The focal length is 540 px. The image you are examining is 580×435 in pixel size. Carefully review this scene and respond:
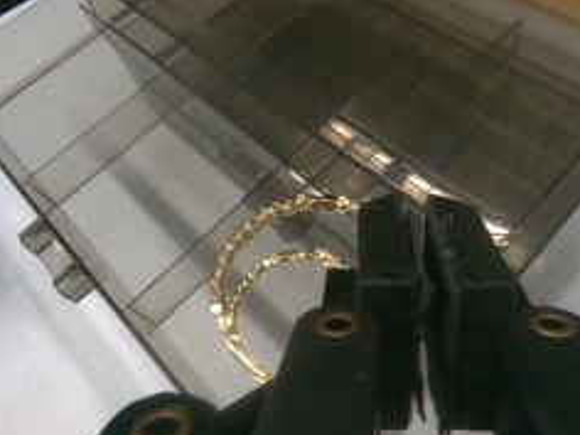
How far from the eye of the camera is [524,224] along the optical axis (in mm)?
125

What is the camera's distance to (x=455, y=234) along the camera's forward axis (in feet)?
0.285

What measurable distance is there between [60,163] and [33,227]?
1.11 inches

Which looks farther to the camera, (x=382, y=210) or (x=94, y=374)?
(x=94, y=374)

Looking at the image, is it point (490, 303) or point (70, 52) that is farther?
point (70, 52)

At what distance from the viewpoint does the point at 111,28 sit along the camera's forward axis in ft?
0.799

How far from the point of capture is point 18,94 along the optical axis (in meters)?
0.254

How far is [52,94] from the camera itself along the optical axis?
26.3cm

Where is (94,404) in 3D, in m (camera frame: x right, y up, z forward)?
(-0.083, -0.081, 0.244)

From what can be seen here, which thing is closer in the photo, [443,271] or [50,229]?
[443,271]

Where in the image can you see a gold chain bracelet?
(246,276)

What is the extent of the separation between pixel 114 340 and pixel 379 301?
20.9 cm

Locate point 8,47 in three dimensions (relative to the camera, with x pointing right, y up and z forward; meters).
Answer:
(-0.119, 0.073, 0.246)

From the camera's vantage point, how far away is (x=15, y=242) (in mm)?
306

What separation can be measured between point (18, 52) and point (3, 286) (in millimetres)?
118

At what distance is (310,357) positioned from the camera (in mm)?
66

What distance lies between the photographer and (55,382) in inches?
10.02
